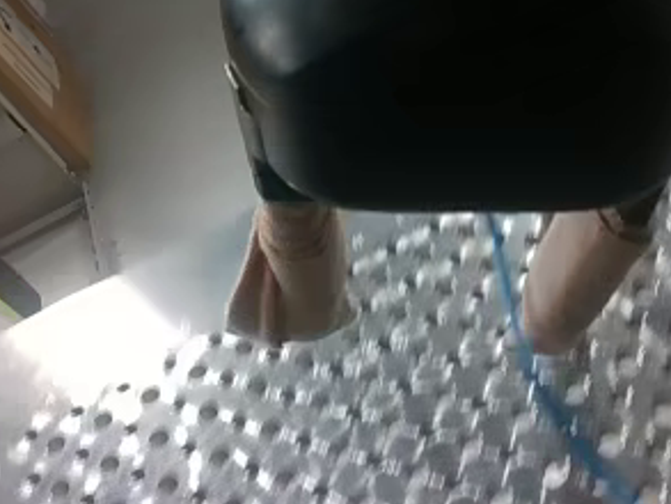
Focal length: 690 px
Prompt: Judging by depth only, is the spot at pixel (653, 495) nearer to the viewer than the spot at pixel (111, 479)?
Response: yes

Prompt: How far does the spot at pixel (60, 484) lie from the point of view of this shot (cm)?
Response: 26.8 centimetres from the camera.

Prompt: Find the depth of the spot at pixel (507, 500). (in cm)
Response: Depth: 20.9 centimetres.

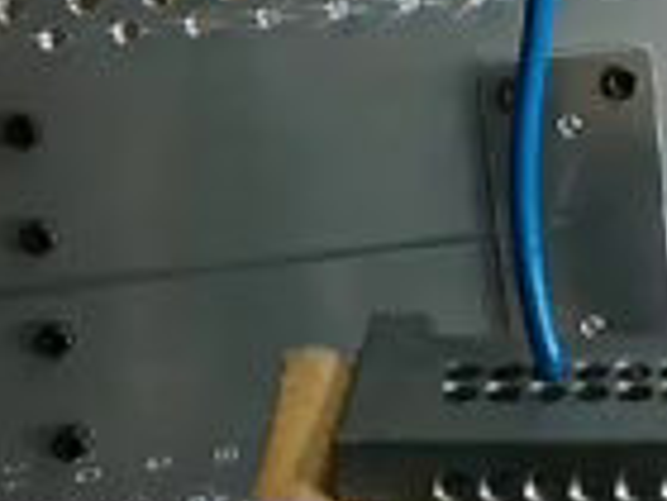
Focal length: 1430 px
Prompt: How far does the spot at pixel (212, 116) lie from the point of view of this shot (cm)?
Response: 41.9 centimetres from the camera.

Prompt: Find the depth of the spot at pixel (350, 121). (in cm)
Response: Depth: 41.5 centimetres.

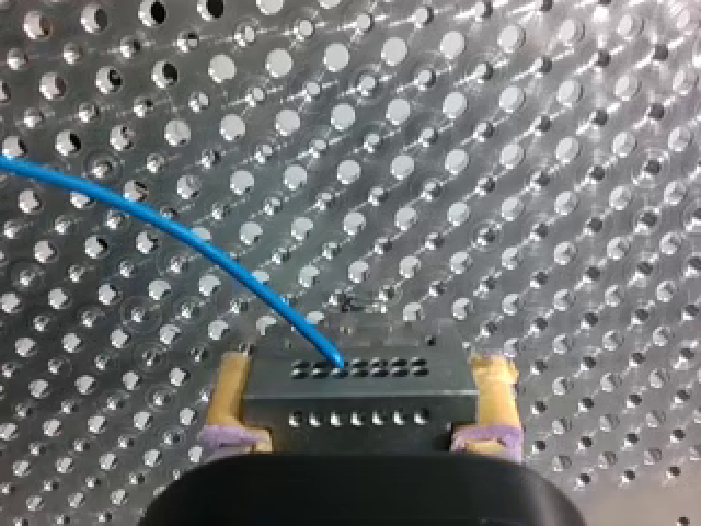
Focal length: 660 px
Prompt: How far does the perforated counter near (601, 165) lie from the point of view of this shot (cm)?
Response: 24.4 centimetres from the camera.

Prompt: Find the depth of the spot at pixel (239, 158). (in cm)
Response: Depth: 24.5 centimetres.

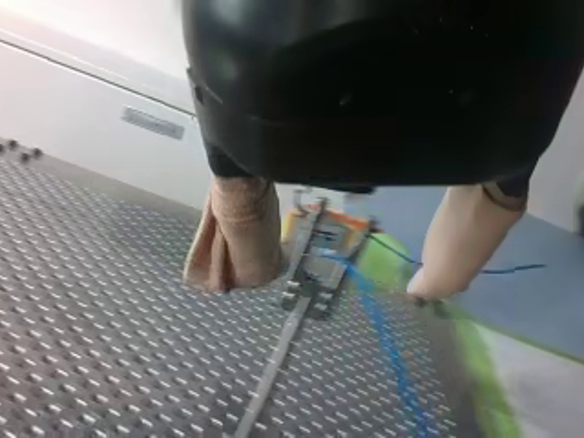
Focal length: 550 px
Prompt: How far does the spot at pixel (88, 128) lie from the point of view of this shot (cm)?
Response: 108.7 centimetres from the camera.

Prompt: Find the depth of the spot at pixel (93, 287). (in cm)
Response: Depth: 45.2 centimetres.

